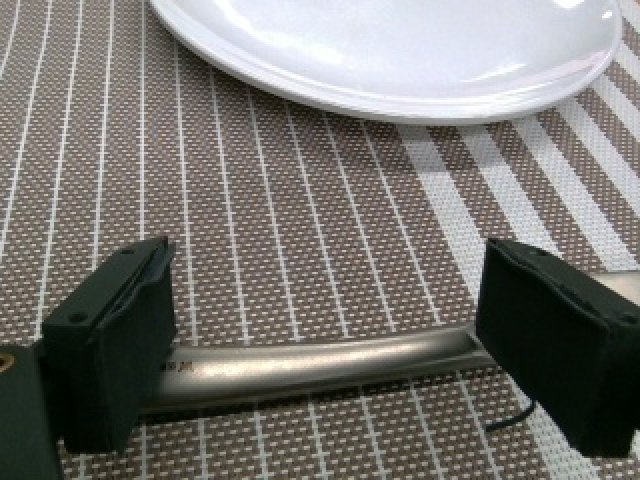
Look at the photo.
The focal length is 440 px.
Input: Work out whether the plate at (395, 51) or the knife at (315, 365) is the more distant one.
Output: The plate.
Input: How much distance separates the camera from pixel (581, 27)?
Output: 18.6 centimetres.
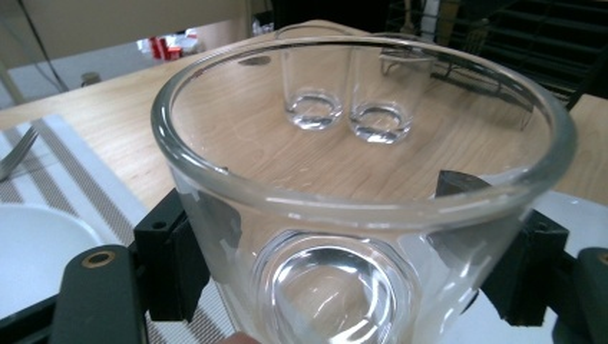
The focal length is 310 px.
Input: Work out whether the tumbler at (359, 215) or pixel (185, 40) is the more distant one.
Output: Pixel (185, 40).
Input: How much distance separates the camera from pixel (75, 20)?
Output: 122.9 centimetres.
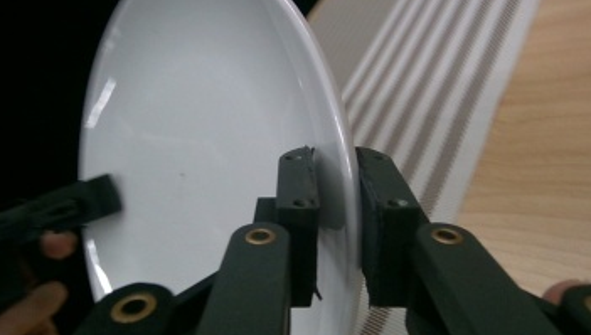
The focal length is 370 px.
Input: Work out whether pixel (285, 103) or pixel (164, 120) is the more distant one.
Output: Pixel (164, 120).
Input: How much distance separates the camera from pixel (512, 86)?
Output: 23.4 centimetres.
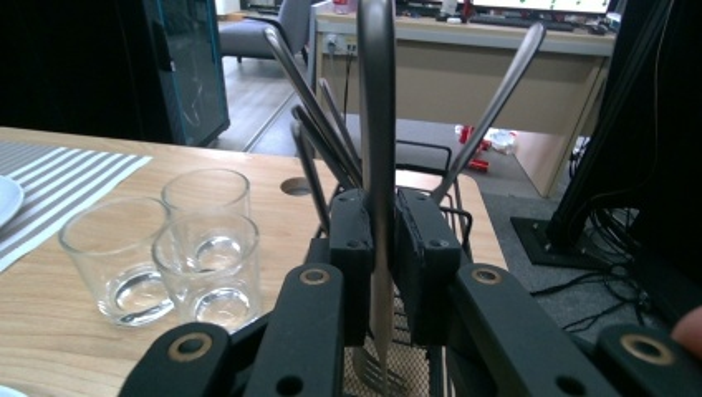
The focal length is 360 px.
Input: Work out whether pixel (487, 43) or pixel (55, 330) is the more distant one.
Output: Pixel (487, 43).
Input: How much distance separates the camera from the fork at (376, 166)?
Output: 8.7 centimetres.
